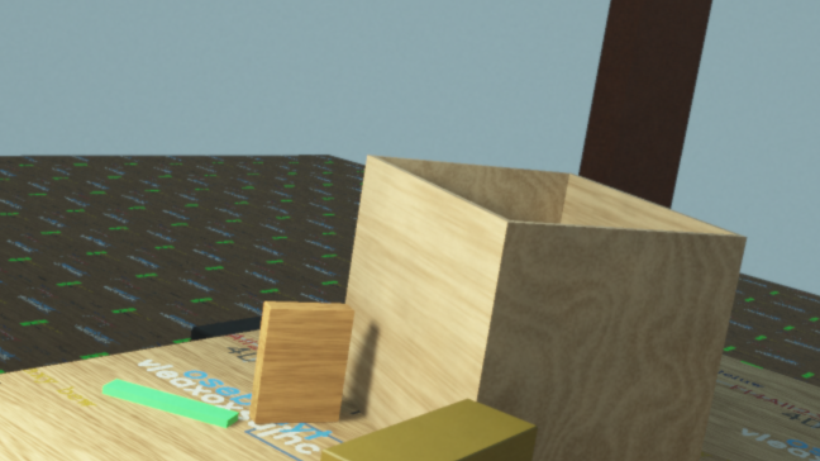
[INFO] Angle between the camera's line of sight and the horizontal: 12°
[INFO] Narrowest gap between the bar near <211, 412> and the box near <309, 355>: 9 mm
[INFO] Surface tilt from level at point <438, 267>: 90°
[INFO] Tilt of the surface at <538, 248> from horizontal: 90°
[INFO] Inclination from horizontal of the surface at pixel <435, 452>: 0°
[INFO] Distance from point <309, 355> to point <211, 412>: 73 mm
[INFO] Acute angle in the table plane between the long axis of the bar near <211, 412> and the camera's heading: 74°
